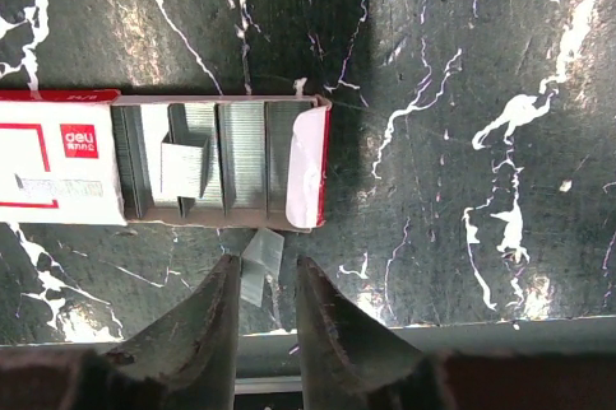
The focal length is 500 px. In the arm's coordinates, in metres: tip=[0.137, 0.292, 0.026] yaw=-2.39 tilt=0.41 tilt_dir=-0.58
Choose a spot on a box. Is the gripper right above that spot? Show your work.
Box: pixel (54, 157)
Spot straight below the gripper: (275, 239)
Gap right in the picture ≈ -0.062 m
Gap up in the picture ≈ 0.033 m
Picture right, in the arm's axes = (cos(yaw), sin(yaw)) = (cos(-2.39), sin(-2.39)) = (-0.731, -0.683)
Picture up, in the arm's axes = (-sin(yaw), cos(yaw)) = (0.683, -0.731)
Move = gap right × picture right + gap up × picture up = -0.062 × (-0.731, -0.683) + 0.033 × (0.683, -0.731) = (0.068, 0.018) m
Target = tip + move = (0.137, 0.292) + (0.068, 0.018) = (0.205, 0.310) m
Length of the move = √(0.068² + 0.018²) = 0.070 m
Lined up (within 0.02 m)? 0.070 ≥ 0.02, so no
